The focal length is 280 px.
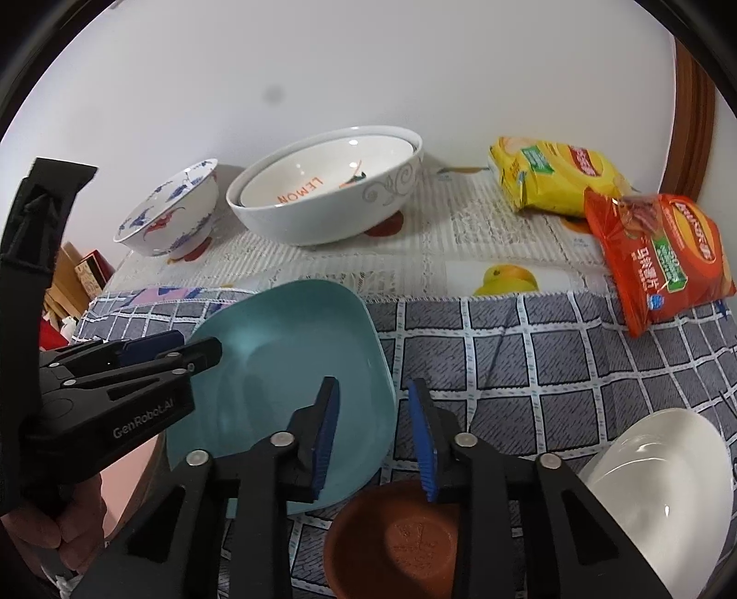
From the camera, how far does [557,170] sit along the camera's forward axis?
0.662 ft

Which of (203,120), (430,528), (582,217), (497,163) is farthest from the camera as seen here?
(203,120)

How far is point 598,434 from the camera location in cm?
11.1

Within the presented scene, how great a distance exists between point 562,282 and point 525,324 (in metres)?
0.054

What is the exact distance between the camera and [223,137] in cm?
30.9

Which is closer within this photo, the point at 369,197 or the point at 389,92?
the point at 369,197

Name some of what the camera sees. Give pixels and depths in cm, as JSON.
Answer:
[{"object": "brown bowl", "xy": [405, 544], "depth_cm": 9.9}]

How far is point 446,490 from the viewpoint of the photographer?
6.2 cm

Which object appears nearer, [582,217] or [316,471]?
[316,471]

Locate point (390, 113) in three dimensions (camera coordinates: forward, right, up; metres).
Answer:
(0.284, 0.019, 0.246)

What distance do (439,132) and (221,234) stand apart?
307 millimetres

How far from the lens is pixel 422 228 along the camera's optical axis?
248 millimetres

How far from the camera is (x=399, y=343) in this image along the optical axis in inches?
6.79

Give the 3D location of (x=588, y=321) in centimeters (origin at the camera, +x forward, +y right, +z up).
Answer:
(14.9, 14.2, -0.5)

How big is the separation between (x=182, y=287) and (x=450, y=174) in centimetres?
33.3

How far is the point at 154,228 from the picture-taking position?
234mm

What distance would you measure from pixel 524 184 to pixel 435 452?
0.237 meters

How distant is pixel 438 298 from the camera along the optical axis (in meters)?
0.186
